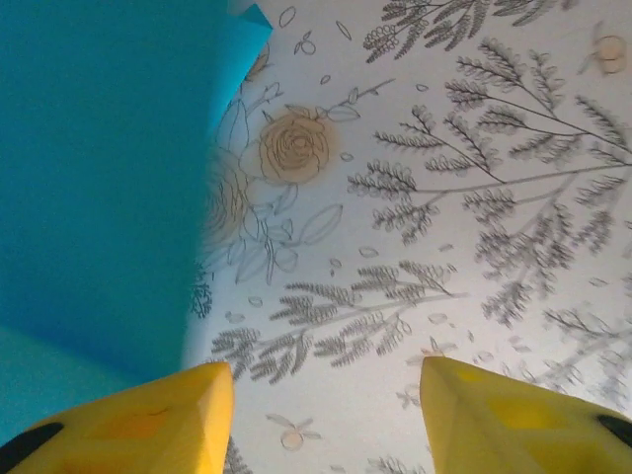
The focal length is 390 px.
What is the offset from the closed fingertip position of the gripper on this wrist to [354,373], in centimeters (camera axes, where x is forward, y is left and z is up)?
(5.7, -1.2, -1.9)

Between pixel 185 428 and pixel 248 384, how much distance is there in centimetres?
9.2

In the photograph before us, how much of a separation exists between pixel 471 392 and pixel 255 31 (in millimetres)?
138

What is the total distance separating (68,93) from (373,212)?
0.413 ft

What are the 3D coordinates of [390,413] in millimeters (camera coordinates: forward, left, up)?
(151, -28, -69)

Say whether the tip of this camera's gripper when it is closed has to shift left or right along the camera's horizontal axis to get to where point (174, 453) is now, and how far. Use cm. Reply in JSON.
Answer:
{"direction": "left", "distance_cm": 2.5}

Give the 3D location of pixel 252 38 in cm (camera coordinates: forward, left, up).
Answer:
(14.3, 2.5, 7.5)

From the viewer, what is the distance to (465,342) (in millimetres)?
148

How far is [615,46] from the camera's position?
138mm

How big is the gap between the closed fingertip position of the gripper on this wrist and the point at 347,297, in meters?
0.057

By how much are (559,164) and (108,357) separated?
0.191 meters

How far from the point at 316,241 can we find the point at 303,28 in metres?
0.080

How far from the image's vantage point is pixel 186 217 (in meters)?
0.149

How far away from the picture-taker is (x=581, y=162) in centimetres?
14.1

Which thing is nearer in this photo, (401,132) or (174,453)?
(174,453)

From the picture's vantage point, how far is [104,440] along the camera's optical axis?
0.060 metres

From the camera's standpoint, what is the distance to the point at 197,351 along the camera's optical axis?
0.153 m

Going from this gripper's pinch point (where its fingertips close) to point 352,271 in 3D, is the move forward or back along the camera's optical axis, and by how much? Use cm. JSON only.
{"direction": "forward", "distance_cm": 5.4}

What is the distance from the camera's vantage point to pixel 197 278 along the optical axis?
0.151m

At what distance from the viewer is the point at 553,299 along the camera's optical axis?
0.476ft

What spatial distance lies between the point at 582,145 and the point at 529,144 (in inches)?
0.75

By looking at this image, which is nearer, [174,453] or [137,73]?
[174,453]

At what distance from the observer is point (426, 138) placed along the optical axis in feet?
0.472

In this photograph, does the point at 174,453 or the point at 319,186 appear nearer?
the point at 174,453

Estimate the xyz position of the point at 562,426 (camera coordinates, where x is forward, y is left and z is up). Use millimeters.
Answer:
(62, -39, -31)
